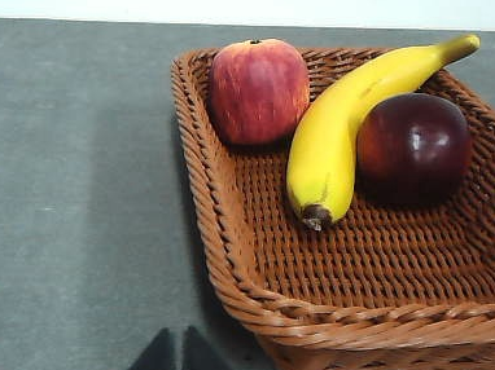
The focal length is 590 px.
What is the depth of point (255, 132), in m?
0.39
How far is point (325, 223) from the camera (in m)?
0.31
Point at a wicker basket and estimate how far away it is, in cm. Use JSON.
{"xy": [468, 286], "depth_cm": 30.6}
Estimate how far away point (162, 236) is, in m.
0.35
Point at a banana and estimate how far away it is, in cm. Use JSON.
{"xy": [323, 144], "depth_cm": 34.8}
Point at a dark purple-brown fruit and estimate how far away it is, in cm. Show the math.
Position in the image: (412, 137)
Edges: (414, 93), (414, 206)
Apparent size = 206 - 93 = 113 px
Physical size ~ 6.6 cm
Depth = focal length * physical size / apparent size = 590 * 6.6 / 113 = 34.5 cm
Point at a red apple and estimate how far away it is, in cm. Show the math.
Position in the image: (257, 102)
Edges: (259, 40), (259, 144)
Apparent size = 144 - 40 = 104 px
Physical size ~ 6.9 cm
Depth = focal length * physical size / apparent size = 590 * 6.9 / 104 = 39.1 cm
